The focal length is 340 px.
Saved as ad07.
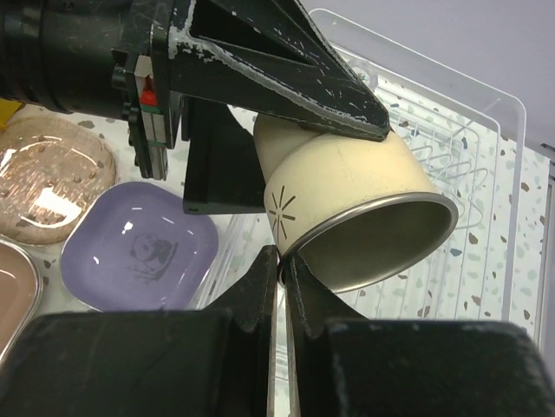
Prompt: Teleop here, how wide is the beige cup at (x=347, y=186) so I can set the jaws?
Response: 8.0 cm

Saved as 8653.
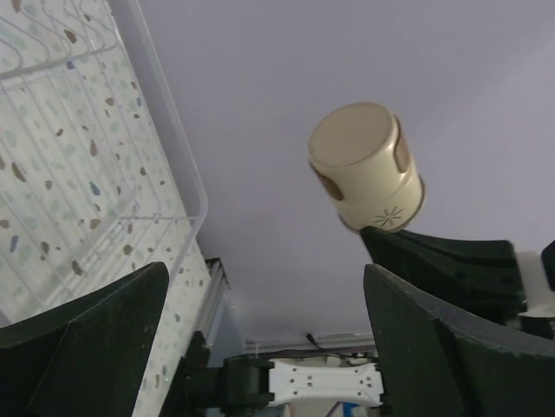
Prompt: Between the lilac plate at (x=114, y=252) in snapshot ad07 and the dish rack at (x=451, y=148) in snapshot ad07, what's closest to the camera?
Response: the lilac plate

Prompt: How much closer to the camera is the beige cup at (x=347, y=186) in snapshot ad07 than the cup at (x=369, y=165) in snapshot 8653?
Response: 10.9 cm

